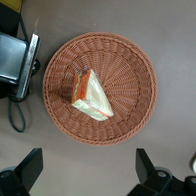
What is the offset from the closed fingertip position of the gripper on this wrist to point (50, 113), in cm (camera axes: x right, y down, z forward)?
(-11.7, -1.3, 25.9)

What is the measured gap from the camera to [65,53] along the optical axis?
1.291 ft

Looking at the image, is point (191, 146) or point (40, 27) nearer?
point (40, 27)

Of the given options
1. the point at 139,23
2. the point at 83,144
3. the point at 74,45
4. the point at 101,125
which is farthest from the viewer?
the point at 83,144

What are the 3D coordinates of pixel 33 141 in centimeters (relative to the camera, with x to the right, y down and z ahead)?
(-20.3, 13.8, 50.3)

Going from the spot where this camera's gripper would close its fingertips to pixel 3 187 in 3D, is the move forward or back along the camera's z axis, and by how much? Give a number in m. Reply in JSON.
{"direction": "back", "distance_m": 0.072}

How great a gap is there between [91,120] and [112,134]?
0.07 metres

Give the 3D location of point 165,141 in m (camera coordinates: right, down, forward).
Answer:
(0.209, 0.134, 0.484)

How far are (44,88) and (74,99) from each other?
110 millimetres

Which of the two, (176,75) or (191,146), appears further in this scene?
(191,146)

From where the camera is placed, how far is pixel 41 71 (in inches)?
17.78

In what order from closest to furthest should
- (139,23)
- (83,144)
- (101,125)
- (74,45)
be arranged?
1. (74,45)
2. (139,23)
3. (101,125)
4. (83,144)

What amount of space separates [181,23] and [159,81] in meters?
0.16

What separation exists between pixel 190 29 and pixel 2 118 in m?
0.59

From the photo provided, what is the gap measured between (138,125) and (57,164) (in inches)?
11.71

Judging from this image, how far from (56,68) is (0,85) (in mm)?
151

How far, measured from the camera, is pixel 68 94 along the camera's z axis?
447mm

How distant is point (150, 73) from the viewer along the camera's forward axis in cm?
37.9

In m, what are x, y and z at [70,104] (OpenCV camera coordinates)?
(-0.077, 0.017, 0.452)

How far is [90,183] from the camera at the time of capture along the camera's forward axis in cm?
53.0

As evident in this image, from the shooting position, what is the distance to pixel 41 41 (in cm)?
43.2

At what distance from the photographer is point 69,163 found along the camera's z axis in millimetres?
516

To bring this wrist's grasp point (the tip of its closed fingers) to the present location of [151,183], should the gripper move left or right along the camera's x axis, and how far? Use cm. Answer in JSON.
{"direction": "right", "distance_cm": 4.0}

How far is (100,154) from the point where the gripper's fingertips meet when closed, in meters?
0.36

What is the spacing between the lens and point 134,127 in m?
0.42

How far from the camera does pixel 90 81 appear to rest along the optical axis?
0.37m

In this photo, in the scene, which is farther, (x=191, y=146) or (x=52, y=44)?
(x=191, y=146)
